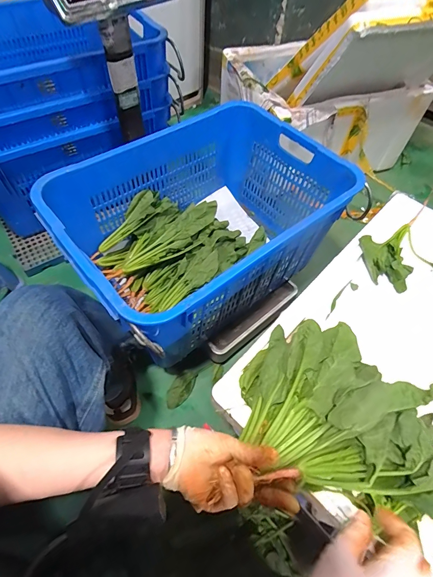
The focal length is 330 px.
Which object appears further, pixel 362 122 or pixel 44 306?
pixel 362 122

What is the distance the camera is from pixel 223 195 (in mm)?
1026

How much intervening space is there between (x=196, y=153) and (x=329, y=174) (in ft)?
1.119

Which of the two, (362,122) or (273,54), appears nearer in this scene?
(362,122)

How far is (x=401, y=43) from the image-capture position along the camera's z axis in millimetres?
823

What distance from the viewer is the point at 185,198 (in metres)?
0.938

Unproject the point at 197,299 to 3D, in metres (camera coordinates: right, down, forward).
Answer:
(-0.029, 0.018, 0.518)

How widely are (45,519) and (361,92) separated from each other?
4.125 ft

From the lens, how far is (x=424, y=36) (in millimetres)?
823

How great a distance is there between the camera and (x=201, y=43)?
4.589ft

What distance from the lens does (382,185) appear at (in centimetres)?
109.8

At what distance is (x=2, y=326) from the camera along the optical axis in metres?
0.362

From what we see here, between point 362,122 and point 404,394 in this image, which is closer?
point 404,394

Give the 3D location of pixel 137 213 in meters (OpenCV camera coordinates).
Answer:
(-0.195, -0.186, 0.813)

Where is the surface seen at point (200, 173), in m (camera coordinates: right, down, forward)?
(-0.045, -0.323, 0.924)

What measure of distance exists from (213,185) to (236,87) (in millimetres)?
401

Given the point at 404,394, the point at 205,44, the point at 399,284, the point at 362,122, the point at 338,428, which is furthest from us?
the point at 205,44

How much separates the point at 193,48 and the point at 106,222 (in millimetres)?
1026

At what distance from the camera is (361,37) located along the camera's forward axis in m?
0.739

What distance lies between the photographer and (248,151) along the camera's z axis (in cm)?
94.3

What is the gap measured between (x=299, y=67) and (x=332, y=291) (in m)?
0.752

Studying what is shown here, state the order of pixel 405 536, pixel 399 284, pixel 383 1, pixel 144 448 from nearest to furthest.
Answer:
pixel 405 536 < pixel 144 448 < pixel 399 284 < pixel 383 1

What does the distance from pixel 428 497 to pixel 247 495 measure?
24.1 centimetres
